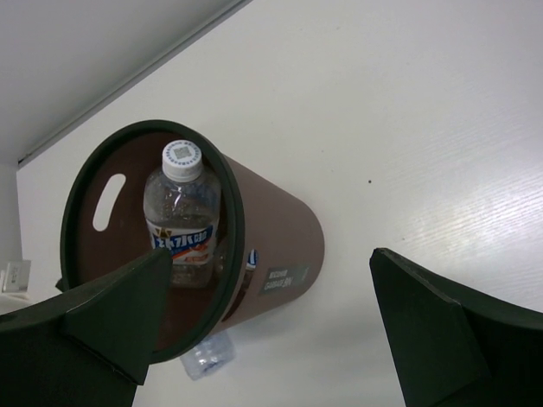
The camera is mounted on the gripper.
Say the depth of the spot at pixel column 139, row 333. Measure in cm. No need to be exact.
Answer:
12
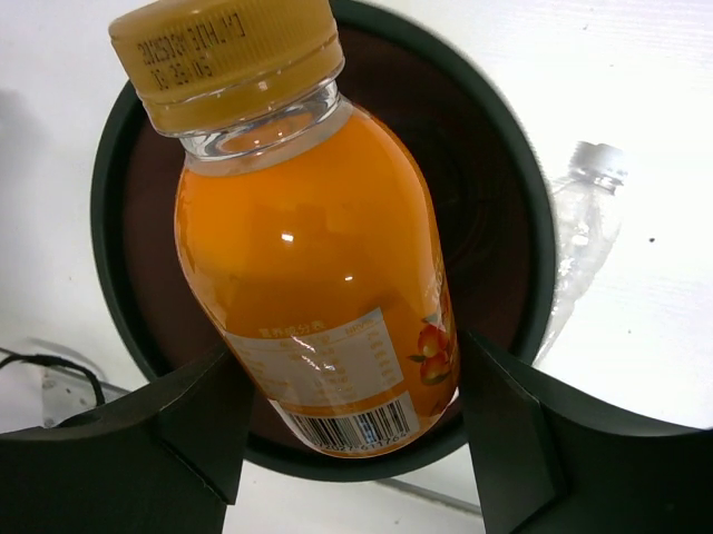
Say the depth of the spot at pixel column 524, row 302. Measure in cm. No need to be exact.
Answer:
17
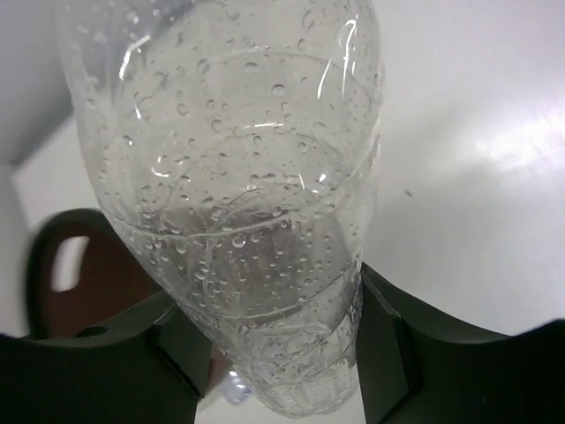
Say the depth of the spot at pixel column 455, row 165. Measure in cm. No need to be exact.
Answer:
35
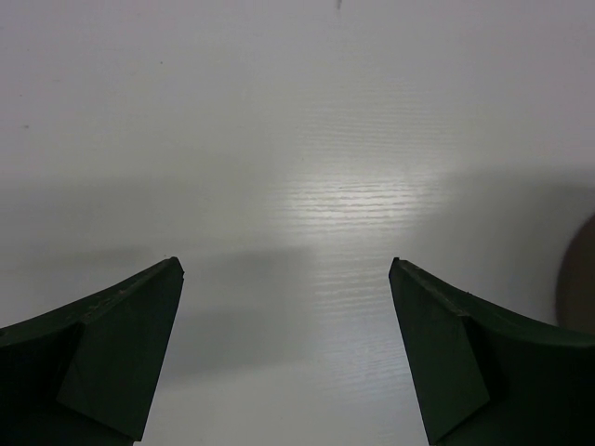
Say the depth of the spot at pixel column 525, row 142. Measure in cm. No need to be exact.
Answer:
26
